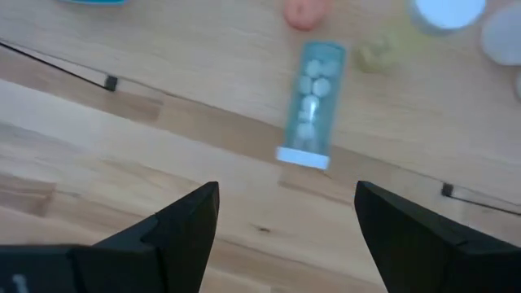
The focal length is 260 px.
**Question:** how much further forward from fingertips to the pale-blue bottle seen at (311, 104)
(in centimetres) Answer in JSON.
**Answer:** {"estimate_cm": 4.7}

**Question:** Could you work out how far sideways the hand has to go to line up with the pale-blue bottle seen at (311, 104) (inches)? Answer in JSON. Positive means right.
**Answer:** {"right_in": 0.6}

